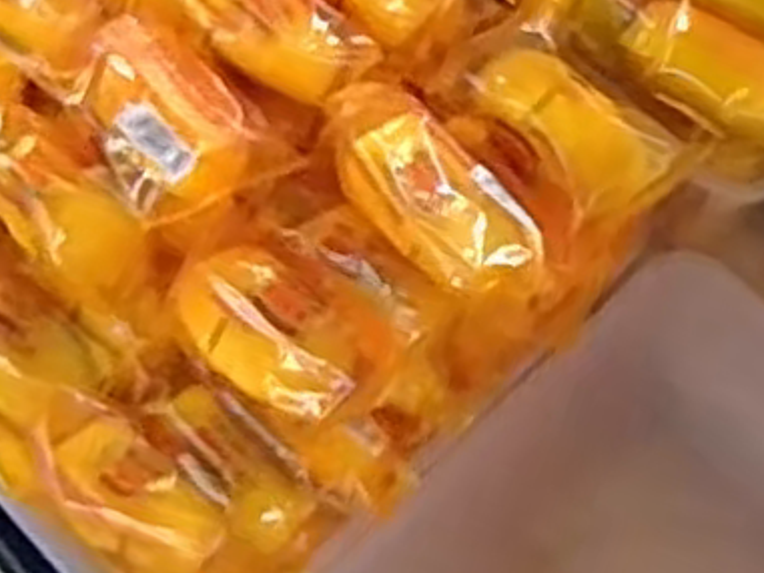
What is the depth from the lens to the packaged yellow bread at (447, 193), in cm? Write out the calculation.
Opposite edges: (335, 97), (524, 284)
Actual size across the view: about 9.6 cm
Size in the image = sqrt((524 - 335)^2 + (284 - 97)^2) = 266 px
Focal length: about 1320 px
Depth = focal length * actual size / size in the image = 1320 * 9.6 / 266 = 47.6 cm
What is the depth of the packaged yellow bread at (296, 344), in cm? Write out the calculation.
Opposite edges: (179, 333), (394, 333)
Actual size across the view: about 8.1 cm
Size in the image = 394 - 179 = 215 px
Depth = focal length * actual size / size in the image = 1320 * 8.1 / 215 = 49.7 cm
